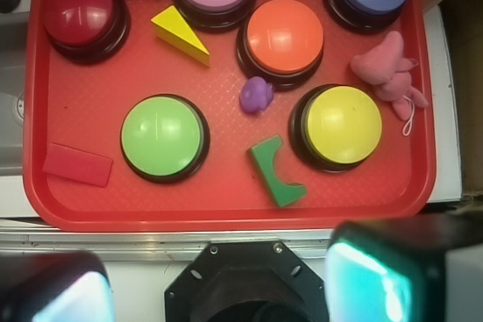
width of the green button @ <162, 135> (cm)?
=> The width of the green button @ <162, 135> is 7.8 centimeters.
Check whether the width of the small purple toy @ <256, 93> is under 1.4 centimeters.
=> no
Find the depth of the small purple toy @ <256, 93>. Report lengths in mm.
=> The range from the camera to the small purple toy @ <256, 93> is 261 millimeters.
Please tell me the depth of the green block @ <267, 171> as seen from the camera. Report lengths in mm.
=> Measured from the camera, the green block @ <267, 171> is 259 millimeters away.
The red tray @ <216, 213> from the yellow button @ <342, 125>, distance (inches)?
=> The actual distance between the red tray @ <216, 213> and the yellow button @ <342, 125> is close to 5.6 inches.
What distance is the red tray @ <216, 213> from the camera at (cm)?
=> Relative to the camera, the red tray @ <216, 213> sits at a depth of 28.3 centimeters.
